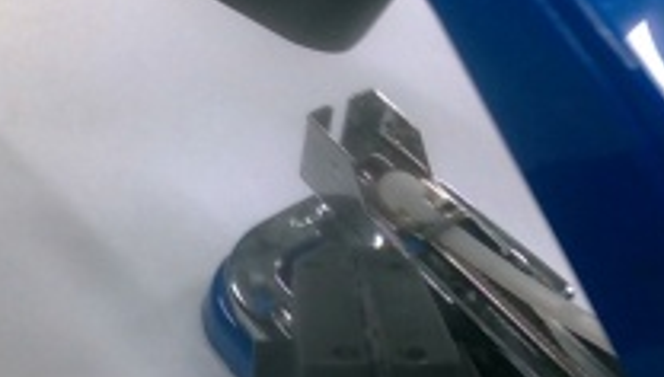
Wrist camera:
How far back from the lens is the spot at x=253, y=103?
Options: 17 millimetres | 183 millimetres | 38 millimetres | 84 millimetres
183 millimetres
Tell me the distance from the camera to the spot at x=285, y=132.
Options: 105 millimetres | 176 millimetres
176 millimetres
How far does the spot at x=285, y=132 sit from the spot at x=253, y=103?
14 millimetres
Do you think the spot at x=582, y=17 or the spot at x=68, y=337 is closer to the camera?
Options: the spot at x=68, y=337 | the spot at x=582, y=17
the spot at x=582, y=17
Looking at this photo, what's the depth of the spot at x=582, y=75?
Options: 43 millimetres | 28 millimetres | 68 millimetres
68 millimetres
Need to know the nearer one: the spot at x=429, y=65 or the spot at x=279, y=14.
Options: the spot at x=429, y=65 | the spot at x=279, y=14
the spot at x=279, y=14
